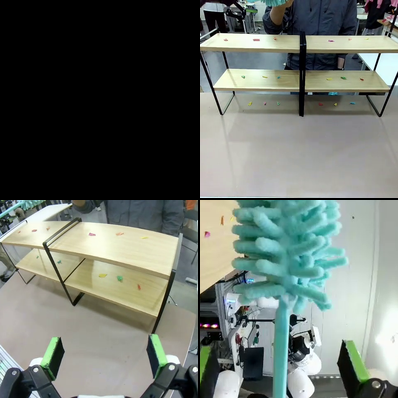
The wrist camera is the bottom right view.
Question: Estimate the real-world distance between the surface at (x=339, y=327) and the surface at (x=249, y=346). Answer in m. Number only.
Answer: 1.84

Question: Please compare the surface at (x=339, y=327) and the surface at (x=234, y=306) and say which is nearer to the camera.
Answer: surface at (x=234, y=306)

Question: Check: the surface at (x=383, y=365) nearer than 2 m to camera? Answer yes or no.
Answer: No.

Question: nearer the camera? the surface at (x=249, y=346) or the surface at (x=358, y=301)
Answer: surface at (x=249, y=346)

